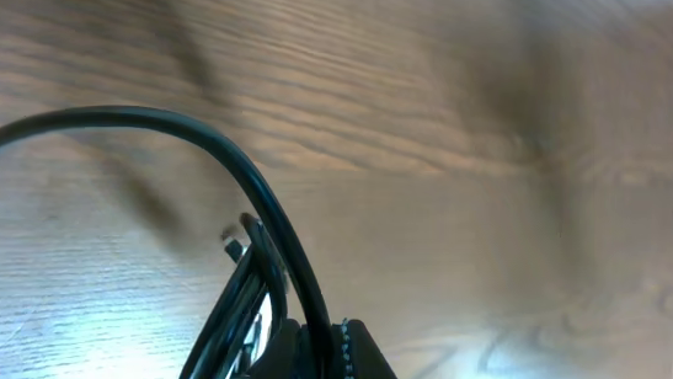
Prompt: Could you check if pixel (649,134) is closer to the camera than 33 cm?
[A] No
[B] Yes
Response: A

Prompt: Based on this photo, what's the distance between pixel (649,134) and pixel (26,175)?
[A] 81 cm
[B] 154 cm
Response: A

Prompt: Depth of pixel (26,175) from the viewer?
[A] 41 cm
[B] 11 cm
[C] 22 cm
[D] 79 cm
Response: C

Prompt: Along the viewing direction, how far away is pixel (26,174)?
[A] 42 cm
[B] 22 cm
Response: B

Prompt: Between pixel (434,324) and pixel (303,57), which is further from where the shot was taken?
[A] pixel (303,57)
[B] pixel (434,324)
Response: B

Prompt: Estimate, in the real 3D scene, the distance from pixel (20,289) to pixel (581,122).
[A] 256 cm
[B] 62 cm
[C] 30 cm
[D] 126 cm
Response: B

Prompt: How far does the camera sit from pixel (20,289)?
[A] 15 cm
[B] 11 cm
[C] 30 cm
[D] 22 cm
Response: D

